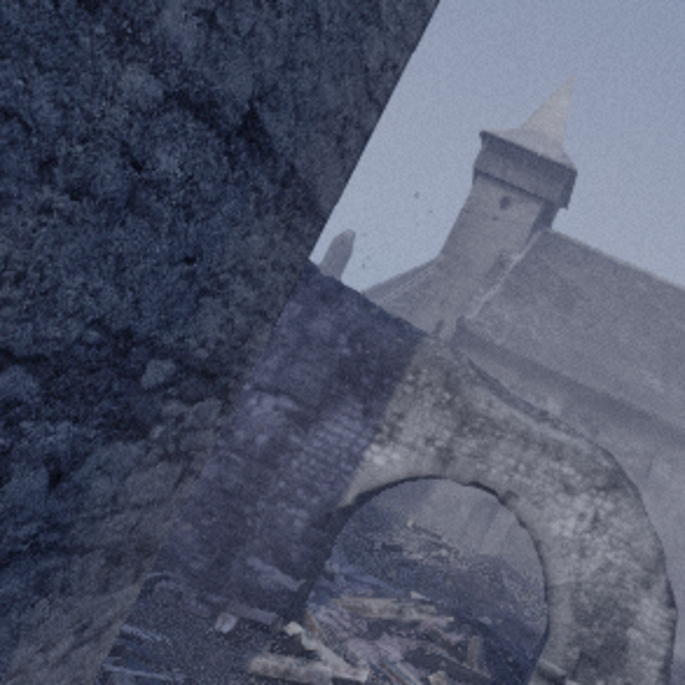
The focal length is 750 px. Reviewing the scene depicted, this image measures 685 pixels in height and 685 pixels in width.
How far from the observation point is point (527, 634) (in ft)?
45.1

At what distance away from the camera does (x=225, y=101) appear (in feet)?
8.81

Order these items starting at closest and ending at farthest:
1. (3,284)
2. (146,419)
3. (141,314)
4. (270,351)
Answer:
(3,284)
(141,314)
(146,419)
(270,351)

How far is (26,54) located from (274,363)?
26.0 feet

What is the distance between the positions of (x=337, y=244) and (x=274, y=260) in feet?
161

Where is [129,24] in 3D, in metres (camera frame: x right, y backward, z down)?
(-0.54, -2.13, -0.85)

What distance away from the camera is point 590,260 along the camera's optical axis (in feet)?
100

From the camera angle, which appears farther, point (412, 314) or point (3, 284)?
point (412, 314)

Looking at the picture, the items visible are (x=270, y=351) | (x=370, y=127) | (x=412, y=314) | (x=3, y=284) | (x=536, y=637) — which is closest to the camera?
(x=3, y=284)

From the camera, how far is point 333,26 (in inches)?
123

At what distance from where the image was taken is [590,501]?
8.28 m

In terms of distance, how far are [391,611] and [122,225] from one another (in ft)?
36.4

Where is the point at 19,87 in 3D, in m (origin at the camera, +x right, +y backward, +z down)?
(-0.73, -1.92, -0.60)

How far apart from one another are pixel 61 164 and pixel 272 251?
148 cm

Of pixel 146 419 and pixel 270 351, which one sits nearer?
pixel 146 419

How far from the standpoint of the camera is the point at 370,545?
1693 centimetres

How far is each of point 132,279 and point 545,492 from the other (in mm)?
6827

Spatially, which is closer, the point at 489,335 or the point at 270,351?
the point at 270,351

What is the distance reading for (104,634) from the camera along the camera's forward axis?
3.82m

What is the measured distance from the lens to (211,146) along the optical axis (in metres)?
2.73

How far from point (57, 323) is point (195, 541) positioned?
774 centimetres

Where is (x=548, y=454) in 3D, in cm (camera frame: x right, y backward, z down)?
(246, -854, 133)

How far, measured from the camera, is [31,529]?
9.30ft
